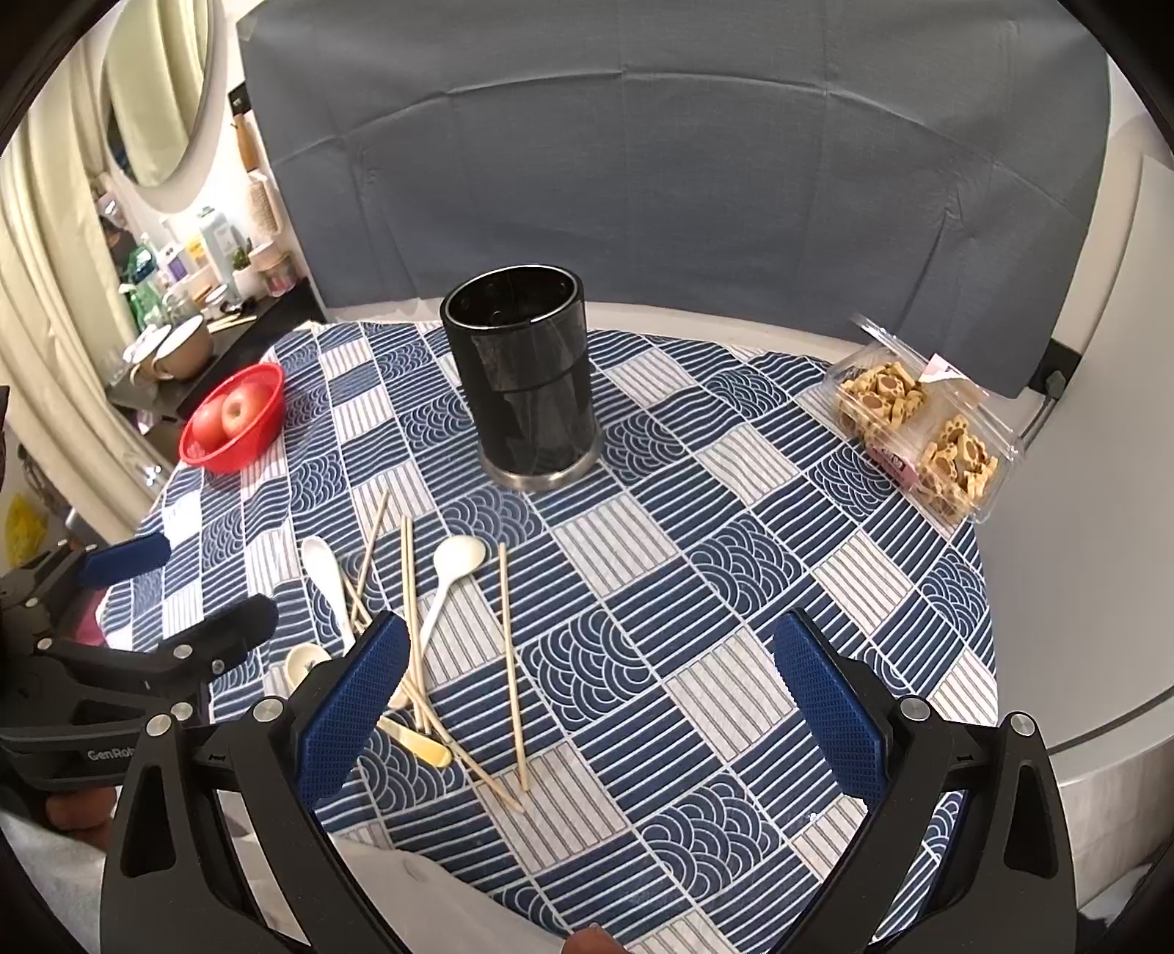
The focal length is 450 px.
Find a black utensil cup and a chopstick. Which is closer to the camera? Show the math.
Black utensil cup: pixel (515, 326), depth ≈ 27.3 cm
Chopstick: pixel (507, 634), depth ≈ 31.2 cm
Compare the depths: 27.3 < 31.2
Closer: black utensil cup
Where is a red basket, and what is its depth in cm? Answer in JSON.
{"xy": [234, 455], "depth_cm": 40.8}
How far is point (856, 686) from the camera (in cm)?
7.3
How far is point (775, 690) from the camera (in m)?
0.271
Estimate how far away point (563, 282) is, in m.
0.325
